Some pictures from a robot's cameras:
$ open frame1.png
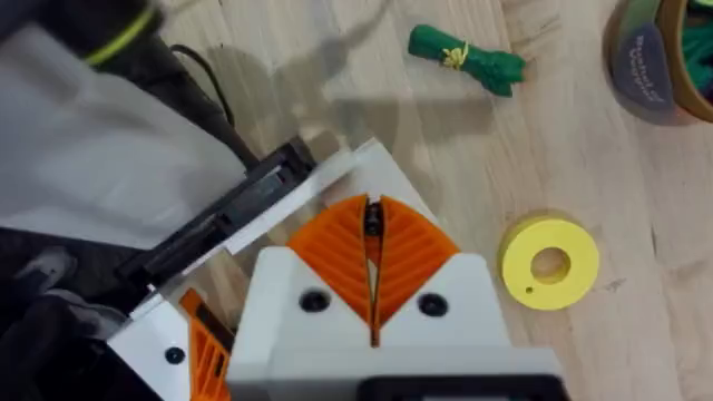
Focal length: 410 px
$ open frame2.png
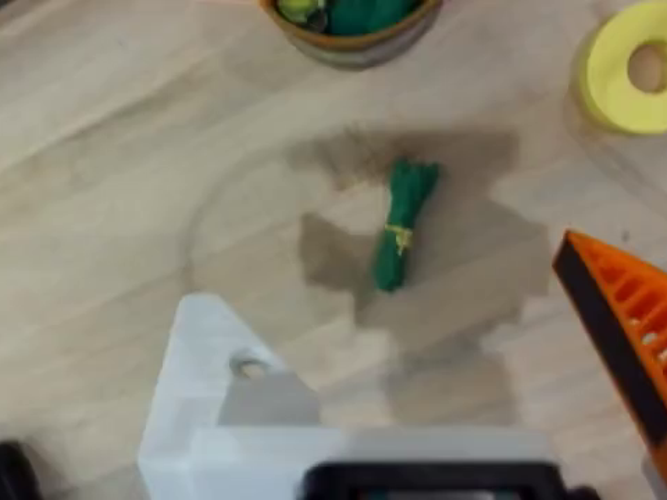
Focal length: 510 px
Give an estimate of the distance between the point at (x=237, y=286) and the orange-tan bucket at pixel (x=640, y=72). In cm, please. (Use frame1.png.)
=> 38.6 centimetres.
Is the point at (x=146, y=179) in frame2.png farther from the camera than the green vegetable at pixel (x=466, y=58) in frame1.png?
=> Yes.
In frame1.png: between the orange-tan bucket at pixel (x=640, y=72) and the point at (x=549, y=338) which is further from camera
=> The point at (x=549, y=338).
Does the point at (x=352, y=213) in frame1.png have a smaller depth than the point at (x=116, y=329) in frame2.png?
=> Yes.
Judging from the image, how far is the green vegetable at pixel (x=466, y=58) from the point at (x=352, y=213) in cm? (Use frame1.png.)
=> 21.8 centimetres.
